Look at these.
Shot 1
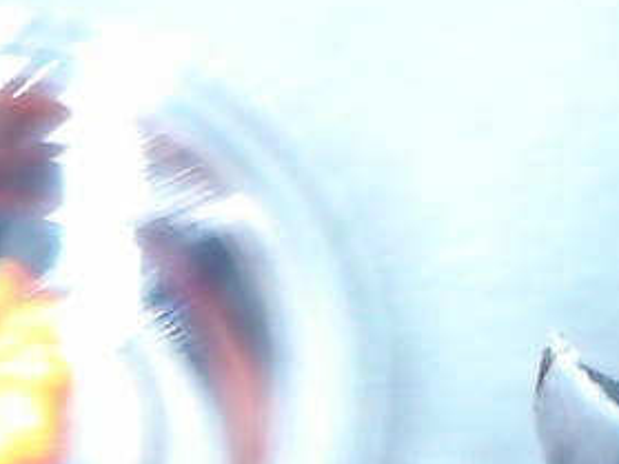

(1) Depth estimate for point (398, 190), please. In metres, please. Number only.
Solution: 0.492
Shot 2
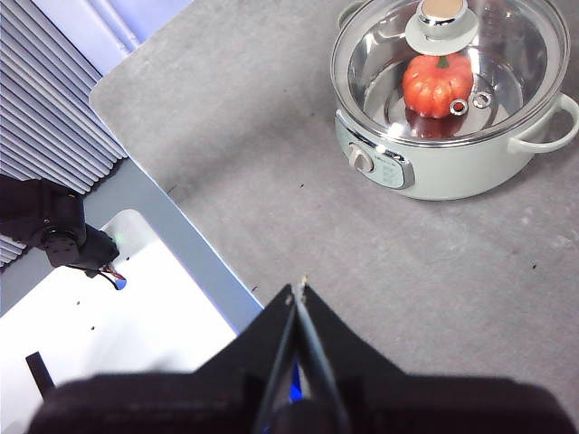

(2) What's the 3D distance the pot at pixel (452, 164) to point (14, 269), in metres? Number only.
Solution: 1.712
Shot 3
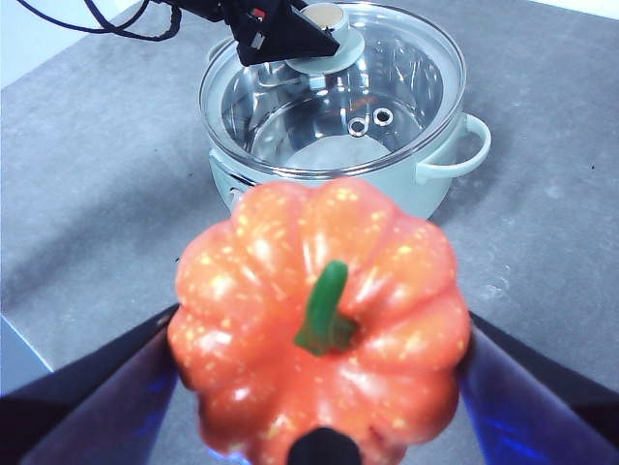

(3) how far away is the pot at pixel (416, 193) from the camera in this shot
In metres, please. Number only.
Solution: 0.380
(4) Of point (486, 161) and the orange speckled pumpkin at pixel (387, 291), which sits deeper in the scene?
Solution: point (486, 161)
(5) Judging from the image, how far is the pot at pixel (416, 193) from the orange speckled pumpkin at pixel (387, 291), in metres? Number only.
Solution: 0.300
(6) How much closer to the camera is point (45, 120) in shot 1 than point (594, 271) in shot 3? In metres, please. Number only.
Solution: 0.082
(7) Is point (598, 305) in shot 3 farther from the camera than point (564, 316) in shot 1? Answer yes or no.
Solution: no
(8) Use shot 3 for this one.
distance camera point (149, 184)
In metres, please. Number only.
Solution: 0.537
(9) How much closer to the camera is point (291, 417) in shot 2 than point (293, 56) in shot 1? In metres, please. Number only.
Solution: 0.442
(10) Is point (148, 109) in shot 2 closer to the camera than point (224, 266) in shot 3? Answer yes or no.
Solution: no
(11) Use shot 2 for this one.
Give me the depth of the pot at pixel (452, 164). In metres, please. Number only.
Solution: 0.420
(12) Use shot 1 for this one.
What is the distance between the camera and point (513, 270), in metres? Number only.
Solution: 0.484
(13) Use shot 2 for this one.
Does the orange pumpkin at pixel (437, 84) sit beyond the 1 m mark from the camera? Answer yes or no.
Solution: no
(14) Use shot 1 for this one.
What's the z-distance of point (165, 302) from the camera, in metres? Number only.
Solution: 0.388
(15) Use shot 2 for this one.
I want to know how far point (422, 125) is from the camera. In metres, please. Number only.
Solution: 0.513
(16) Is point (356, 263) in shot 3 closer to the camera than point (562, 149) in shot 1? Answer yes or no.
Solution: yes
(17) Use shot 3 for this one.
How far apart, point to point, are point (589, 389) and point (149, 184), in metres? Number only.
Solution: 0.535
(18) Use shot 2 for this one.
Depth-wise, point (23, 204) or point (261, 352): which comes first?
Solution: point (261, 352)
